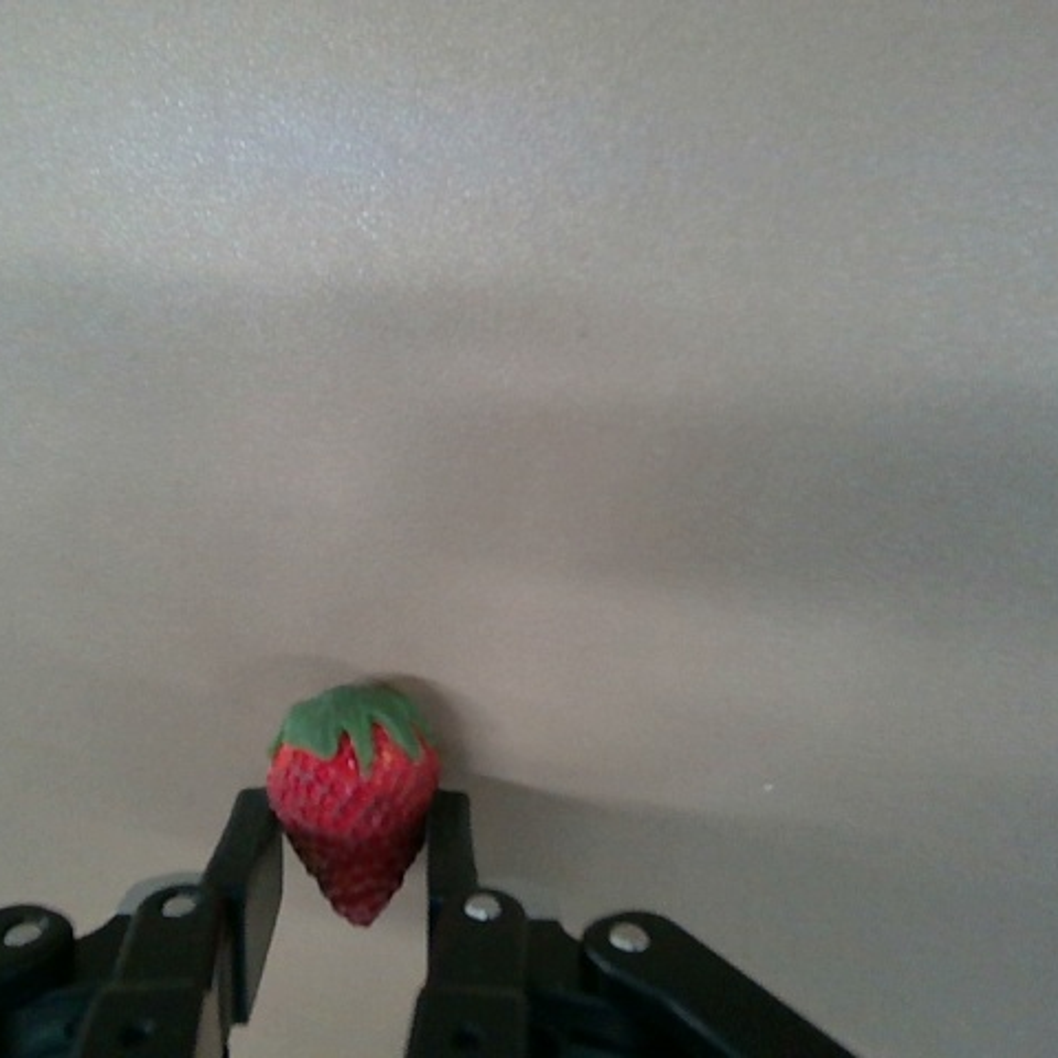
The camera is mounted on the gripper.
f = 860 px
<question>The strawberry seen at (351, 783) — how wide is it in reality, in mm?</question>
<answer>My estimate is 28 mm.</answer>
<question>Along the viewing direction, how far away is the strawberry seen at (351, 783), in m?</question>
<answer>Its depth is about 0.140 m.</answer>
